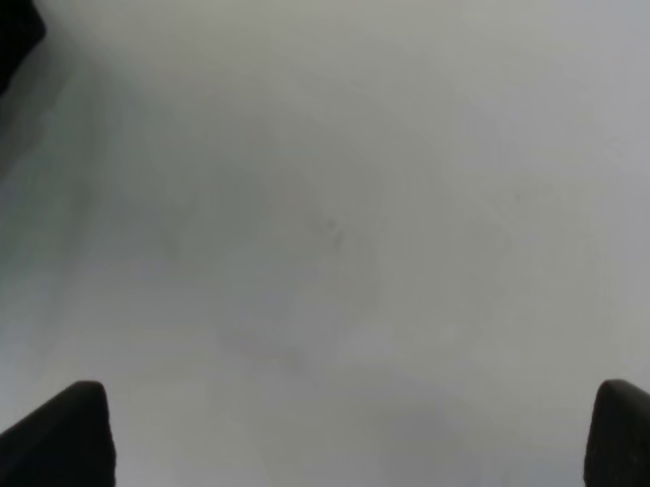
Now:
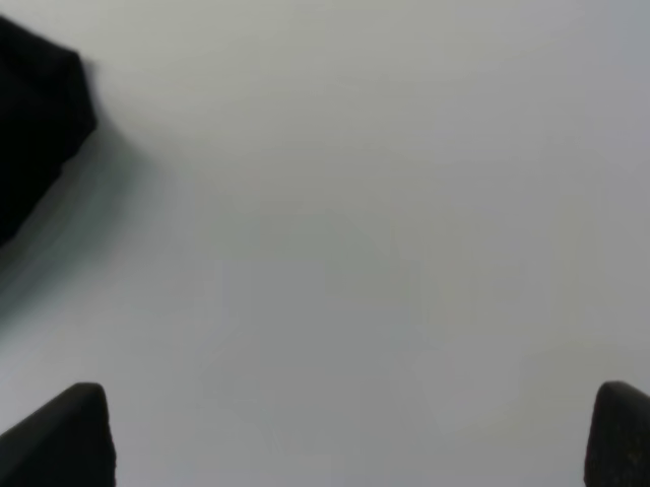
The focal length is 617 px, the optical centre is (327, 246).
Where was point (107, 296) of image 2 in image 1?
[68, 316]
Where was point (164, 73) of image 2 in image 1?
out of view
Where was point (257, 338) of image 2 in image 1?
[317, 390]
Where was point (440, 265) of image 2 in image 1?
[614, 279]
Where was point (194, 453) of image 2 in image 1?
out of view
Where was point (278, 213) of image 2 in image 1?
[361, 183]
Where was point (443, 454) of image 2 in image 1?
out of view
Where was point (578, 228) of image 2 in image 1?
out of view
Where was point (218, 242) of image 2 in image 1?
[259, 230]
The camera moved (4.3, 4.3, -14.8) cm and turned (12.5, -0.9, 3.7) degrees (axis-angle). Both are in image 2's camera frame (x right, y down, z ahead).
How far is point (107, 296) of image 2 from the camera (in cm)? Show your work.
Match in image 1: (68, 316)
Lens distortion: small
With the camera's turn undone = (68, 316) rotated by (-12.5, 0.9, -3.7) degrees = (76, 475)
Shift in y = 475 − 296 = 179 px
Pixels from centre = 475 − 246 = 229 px
Depth = (focal length × move down − pixels from centre × move ahead) ÷ shift = (617 × 4.3 − 229 × (-14.8)) ÷ 179 = (2653.1 − (-3389.2)) ÷ 179 = 6042.3 ÷ 179 = 33.8 cm
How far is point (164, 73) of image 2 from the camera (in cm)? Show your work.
Match in image 1: out of view, so can't triangulate
Estimated depth ≈ 35.8 cm
